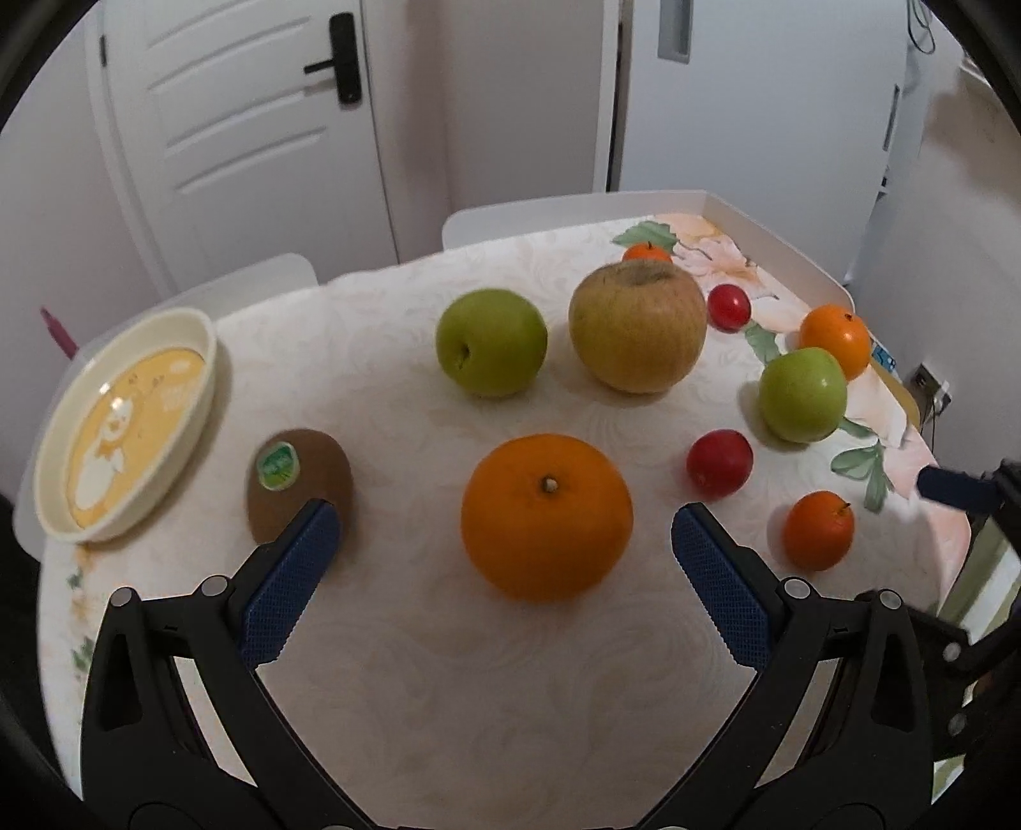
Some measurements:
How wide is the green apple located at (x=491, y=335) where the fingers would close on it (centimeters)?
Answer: 5.2 cm
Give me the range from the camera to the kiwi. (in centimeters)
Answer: 13.4 cm
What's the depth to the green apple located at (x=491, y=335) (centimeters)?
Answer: 17.1 cm
